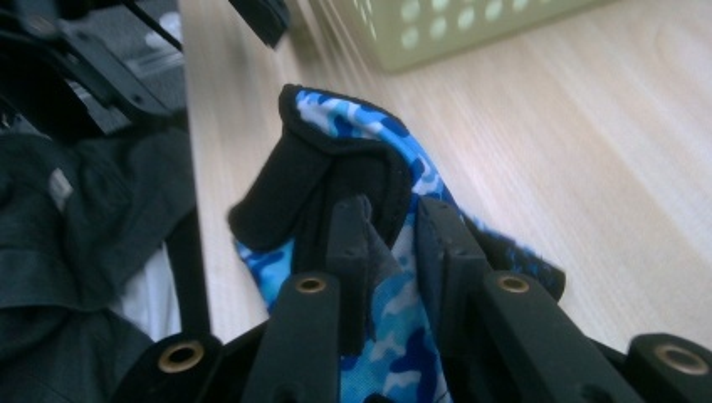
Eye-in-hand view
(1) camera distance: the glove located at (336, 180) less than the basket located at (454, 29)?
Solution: yes
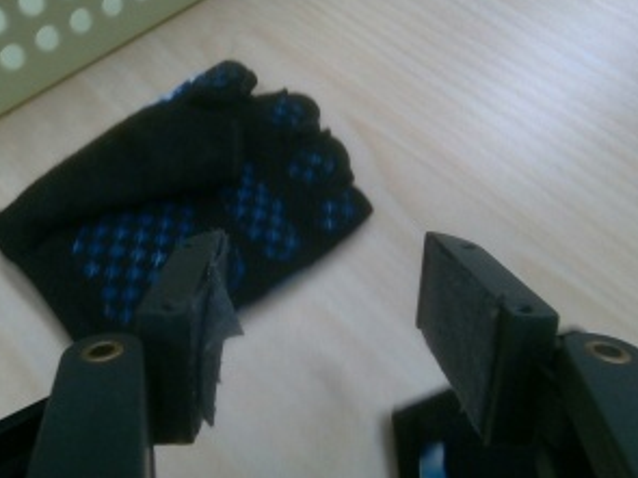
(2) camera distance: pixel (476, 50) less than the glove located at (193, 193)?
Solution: no
